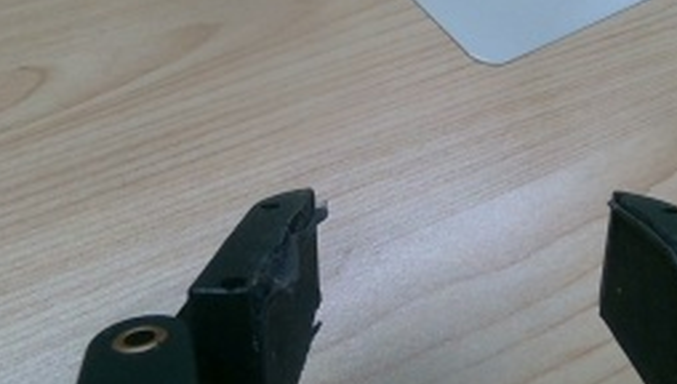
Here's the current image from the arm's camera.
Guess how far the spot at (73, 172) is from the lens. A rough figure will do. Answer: I'd estimate 16cm.
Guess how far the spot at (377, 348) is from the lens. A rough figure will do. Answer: I'd estimate 13cm.
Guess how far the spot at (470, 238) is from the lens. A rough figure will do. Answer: I'd estimate 15cm.
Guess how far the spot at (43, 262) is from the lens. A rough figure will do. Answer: I'd estimate 14cm.
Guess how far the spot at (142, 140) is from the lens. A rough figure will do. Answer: I'd estimate 16cm.
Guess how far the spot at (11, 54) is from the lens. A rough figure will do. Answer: I'd estimate 18cm.
